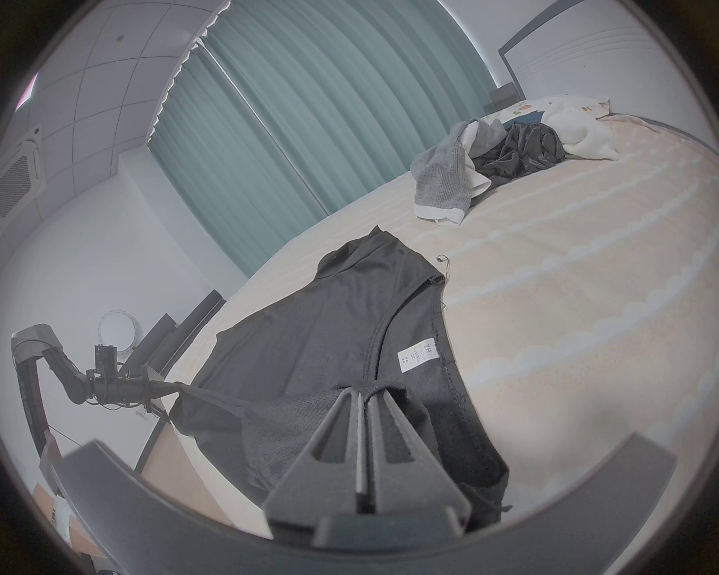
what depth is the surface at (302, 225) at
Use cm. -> 186 centimetres from the camera.
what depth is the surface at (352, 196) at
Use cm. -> 157 centimetres from the camera.
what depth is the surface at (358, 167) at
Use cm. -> 141 centimetres from the camera.
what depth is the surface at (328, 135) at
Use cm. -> 128 centimetres from the camera.
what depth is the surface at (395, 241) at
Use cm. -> 30 centimetres from the camera.
